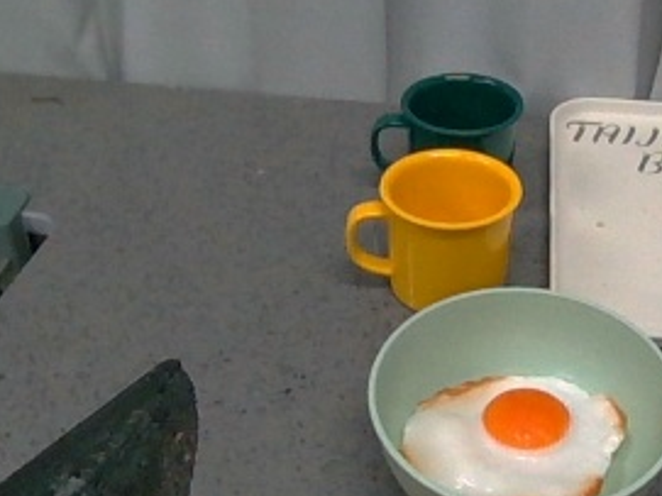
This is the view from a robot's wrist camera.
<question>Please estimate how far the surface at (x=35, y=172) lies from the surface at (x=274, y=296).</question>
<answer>8.9 in</answer>
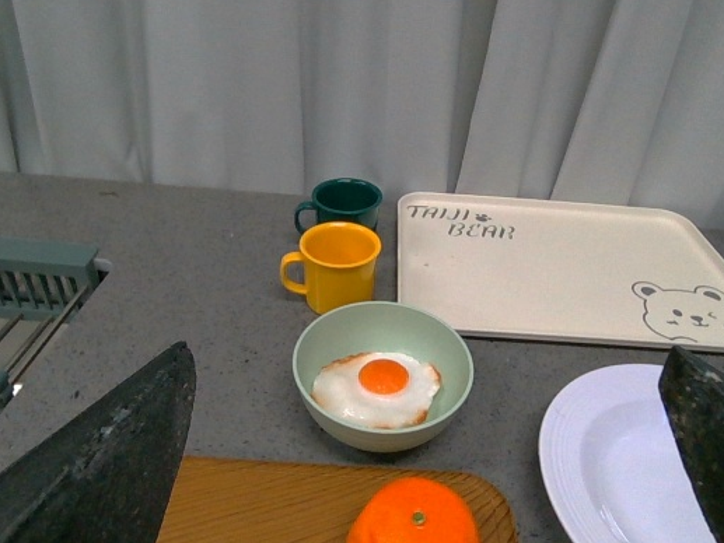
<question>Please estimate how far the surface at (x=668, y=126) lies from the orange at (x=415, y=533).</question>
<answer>23.4 in</answer>
